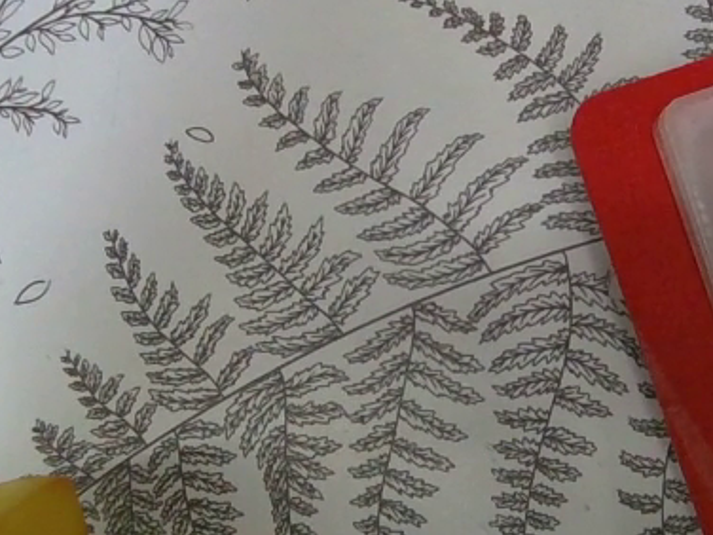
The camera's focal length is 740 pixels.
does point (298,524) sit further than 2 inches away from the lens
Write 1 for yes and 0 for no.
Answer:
1
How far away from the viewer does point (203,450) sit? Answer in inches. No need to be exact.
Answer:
5 inches
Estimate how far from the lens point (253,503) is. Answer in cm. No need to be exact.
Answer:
12 centimetres
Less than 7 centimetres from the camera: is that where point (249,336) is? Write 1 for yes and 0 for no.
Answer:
0
